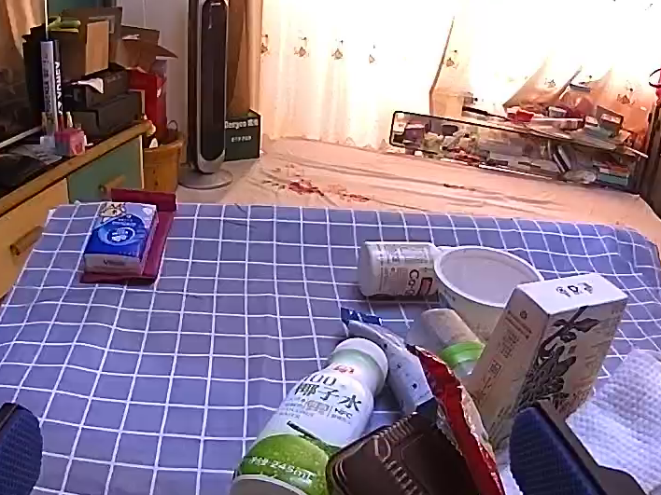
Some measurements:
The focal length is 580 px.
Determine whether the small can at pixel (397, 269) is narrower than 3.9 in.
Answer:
Yes.
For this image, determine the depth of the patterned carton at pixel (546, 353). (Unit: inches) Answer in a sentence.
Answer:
The patterned carton at pixel (546, 353) is at a depth of 11 in.
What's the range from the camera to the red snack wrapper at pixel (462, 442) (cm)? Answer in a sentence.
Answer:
The distance from the camera to the red snack wrapper at pixel (462, 442) is 24 cm.
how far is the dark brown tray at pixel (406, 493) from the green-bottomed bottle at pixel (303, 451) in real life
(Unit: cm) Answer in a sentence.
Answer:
The dark brown tray at pixel (406, 493) lies at a distance from the green-bottomed bottle at pixel (303, 451) of about 6 cm.
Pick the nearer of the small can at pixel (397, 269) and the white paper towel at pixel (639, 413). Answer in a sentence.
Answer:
Between the small can at pixel (397, 269) and the white paper towel at pixel (639, 413), the one that comes first in depth is the white paper towel.
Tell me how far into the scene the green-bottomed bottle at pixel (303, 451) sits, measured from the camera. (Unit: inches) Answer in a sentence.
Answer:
The green-bottomed bottle at pixel (303, 451) has a depth from the camera of 11 in.
